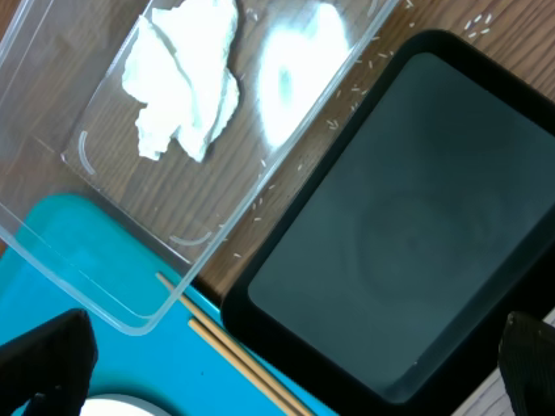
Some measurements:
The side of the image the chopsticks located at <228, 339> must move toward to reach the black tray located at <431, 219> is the right.
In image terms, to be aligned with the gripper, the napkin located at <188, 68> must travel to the right.
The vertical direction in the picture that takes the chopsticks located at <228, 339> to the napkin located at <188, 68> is up.
